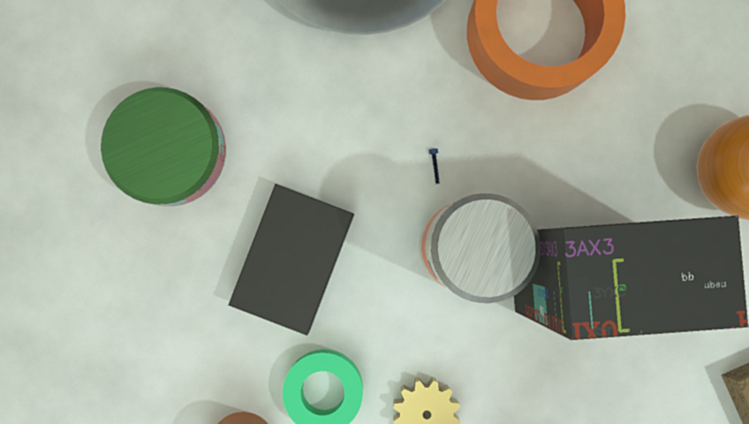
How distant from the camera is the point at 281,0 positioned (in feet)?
1.796

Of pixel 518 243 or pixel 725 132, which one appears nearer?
pixel 518 243

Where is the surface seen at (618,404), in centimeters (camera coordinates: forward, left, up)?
(55.9, -18.4, -14.5)

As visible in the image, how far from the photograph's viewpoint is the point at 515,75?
20.45 inches

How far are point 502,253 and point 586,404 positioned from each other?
0.616 ft

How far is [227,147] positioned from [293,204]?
0.240 ft

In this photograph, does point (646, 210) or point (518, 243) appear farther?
point (646, 210)

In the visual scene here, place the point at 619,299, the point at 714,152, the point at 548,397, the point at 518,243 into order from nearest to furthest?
the point at 619,299
the point at 518,243
the point at 714,152
the point at 548,397

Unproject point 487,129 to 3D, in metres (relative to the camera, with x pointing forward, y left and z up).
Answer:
(0.566, -0.087, 0.063)

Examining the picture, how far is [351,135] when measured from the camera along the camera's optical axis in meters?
0.566

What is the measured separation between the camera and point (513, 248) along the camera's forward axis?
0.441 meters

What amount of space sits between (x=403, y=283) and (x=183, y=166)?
0.183 metres

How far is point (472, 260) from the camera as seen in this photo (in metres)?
0.441

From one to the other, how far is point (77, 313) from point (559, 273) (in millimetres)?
361

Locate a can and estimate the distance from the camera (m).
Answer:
[162, 147], 0.530 m

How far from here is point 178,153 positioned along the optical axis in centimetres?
53.0

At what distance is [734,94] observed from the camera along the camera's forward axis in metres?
0.568

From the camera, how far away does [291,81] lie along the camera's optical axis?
0.567m
